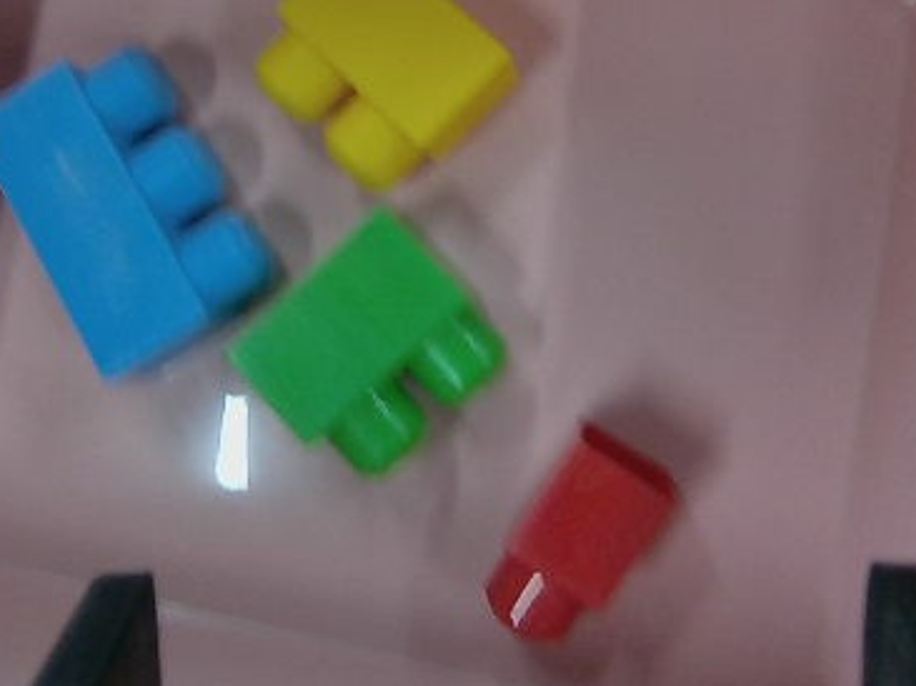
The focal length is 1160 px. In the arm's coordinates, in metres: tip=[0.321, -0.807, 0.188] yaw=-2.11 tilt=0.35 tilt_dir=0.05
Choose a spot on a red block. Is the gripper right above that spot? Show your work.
Red block: pixel (604, 509)
Going straight down, the gripper lands at: (586, 487)
Error right in the picture ≈ 0.004 m
Error up in the picture ≈ -0.006 m
Picture right, in the arm's axes = (cos(yaw), sin(yaw)) = (cos(-2.11), sin(-2.11)) = (-0.513, -0.858)
Picture up, in the arm's axes = (-sin(yaw), cos(yaw)) = (0.858, -0.513)
Move = error right * picture right + error up * picture up = 0.004 * (-0.513, -0.858) + (-0.006) * (0.858, -0.513) = (-0.007, 0.000) m
Target = tip + move = (0.321, -0.807) + (-0.007, 0.000) = (0.314, -0.807) m
Length of the move = sqrt((-0.007)^2 + 0.000^2) = 0.007 m
Lined up (within 0.02 m)? 0.007 < 0.02, so yes
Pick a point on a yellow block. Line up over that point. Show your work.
Yellow block: pixel (376, 41)
Going straight down, the gripper lands at: (586, 487)
Error right in the picture ≈ -0.054 m
Error up in the picture ≈ 0.126 m
Picture right, in the arm's axes = (cos(yaw), sin(yaw)) = (cos(-2.11), sin(-2.11)) = (-0.513, -0.858)
Picture up, in the arm's axes = (-sin(yaw), cos(yaw)) = (0.858, -0.513)
Move = error right * picture right + error up * picture up = -0.054 * (-0.513, -0.858) + 0.126 * (0.858, -0.513) = (0.136, -0.018) m
Target = tip + move = (0.321, -0.807) + (0.136, -0.018) = (0.457, -0.825) m
Length of the move = sqrt(0.136^2 + (-0.018)^2) = 0.137 m
Lined up to begin with (within 0.02 m)? 0.137 >= 0.02, so no
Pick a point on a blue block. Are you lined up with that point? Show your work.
Blue block: pixel (116, 191)
Going straight down, the gripper lands at: (586, 487)
Error right in the picture ≈ -0.133 m
Error up in the picture ≈ 0.087 m
Picture right, in the arm's axes = (cos(yaw), sin(yaw)) = (cos(-2.11), sin(-2.11)) = (-0.513, -0.858)
Picture up, in the arm's axes = (-sin(yaw), cos(yaw)) = (0.858, -0.513)
Move = error right * picture right + error up * picture up = -0.133 * (-0.513, -0.858) + 0.087 * (0.858, -0.513) = (0.143, 0.069) m
Target = tip + move = (0.321, -0.807) + (0.143, 0.069) = (0.464, -0.738) m
Length of the move = sqrt(0.143^2 + 0.069^2) = 0.159 m
Lined up (within 0.02 m)? 0.159 >= 0.02, so no
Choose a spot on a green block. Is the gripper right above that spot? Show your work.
Green block: pixel (381, 314)
Going straight down, the gripper lands at: (586, 487)
Error right in the picture ≈ -0.053 m
Error up in the picture ≈ 0.048 m
Picture right, in the arm's axes = (cos(yaw), sin(yaw)) = (cos(-2.11), sin(-2.11)) = (-0.513, -0.858)
Picture up, in the arm's axes = (-sin(yaw), cos(yaw)) = (0.858, -0.513)
Move = error right * picture right + error up * picture up = -0.053 * (-0.513, -0.858) + 0.048 * (0.858, -0.513) = (0.068, 0.021) m
Target = tip + move = (0.321, -0.807) + (0.068, 0.021) = (0.389, -0.786) m
Length of the move = sqrt(0.068^2 + 0.021^2) = 0.071 m
Lined up (within 0.02 m)? 0.071 >= 0.02, so no
